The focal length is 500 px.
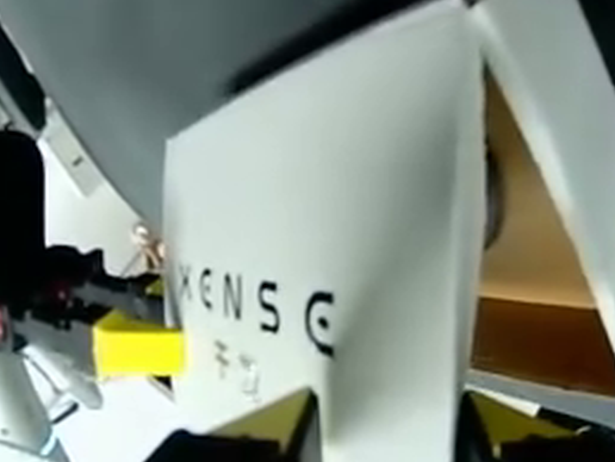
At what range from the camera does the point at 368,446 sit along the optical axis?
120 mm

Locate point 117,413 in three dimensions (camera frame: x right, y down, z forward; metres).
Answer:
(-1.380, 1.292, 3.222)

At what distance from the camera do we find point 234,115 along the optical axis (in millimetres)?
178

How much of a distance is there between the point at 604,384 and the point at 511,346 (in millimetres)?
49

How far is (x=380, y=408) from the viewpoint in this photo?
0.379ft

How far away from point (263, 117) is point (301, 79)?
0.025 metres

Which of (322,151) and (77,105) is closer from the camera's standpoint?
(322,151)

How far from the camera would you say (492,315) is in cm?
21.2

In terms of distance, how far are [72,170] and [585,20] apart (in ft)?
9.765

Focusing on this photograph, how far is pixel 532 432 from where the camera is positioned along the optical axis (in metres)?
0.084

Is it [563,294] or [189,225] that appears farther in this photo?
[189,225]

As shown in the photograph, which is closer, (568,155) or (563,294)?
(568,155)

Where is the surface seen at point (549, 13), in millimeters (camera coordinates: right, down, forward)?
(52, -48, 93)

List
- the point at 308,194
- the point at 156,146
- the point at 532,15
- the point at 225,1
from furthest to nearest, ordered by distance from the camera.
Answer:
the point at 156,146 > the point at 225,1 > the point at 308,194 > the point at 532,15

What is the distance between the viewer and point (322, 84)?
12.9cm

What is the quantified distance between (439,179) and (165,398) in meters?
3.598

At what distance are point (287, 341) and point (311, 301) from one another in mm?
20

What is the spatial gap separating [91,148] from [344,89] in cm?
61.5

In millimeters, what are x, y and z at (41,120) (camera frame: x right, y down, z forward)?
(-705, -272, 1153)

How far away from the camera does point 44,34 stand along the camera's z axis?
461 millimetres

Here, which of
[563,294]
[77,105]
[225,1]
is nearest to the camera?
[563,294]

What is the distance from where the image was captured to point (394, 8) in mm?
143

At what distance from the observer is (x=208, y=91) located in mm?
275
